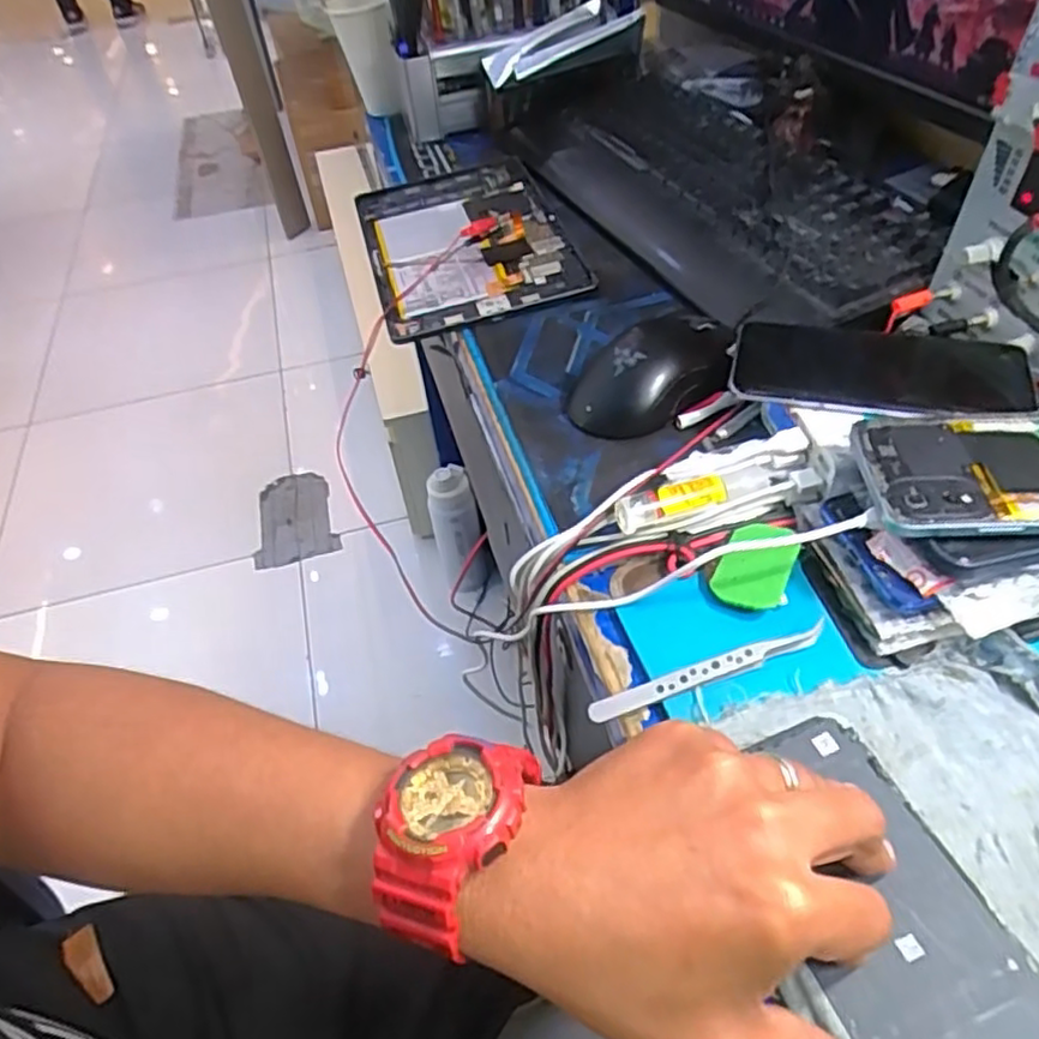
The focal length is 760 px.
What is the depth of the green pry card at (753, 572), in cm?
38.4
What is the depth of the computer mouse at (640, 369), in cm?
49.3
